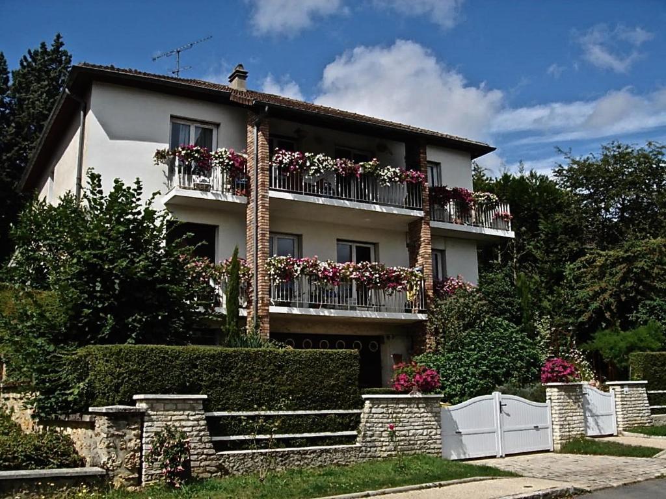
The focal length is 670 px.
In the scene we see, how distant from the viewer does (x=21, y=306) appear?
1307 centimetres

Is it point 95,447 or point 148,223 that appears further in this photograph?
point 148,223

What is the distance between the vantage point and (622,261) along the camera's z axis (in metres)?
25.7

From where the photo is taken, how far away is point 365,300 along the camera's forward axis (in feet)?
64.4

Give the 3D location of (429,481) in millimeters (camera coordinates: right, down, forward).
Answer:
(1608, 3872, 11195)

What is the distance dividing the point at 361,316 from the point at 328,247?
2.81 metres

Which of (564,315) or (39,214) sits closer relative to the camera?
(39,214)

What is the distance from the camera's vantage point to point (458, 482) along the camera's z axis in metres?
11.4

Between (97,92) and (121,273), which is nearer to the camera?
(121,273)

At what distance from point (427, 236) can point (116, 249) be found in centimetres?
1067

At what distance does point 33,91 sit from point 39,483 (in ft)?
99.5

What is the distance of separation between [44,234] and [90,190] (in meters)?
1.35

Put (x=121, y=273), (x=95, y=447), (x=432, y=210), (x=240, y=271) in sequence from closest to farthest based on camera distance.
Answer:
(x=95, y=447), (x=121, y=273), (x=240, y=271), (x=432, y=210)

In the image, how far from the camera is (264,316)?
17609mm

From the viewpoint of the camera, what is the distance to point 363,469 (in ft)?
39.2

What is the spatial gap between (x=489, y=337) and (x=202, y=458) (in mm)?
10056

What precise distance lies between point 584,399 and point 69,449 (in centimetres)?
1257

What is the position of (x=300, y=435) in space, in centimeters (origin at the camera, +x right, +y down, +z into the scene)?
(-59, 343, 1238)

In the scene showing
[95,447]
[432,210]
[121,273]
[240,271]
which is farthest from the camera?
[432,210]

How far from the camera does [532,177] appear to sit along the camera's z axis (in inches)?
1283

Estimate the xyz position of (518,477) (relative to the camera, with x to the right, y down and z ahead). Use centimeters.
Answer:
(332, 409, 1202)

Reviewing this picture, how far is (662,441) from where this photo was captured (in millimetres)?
17109

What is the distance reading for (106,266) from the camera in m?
12.9
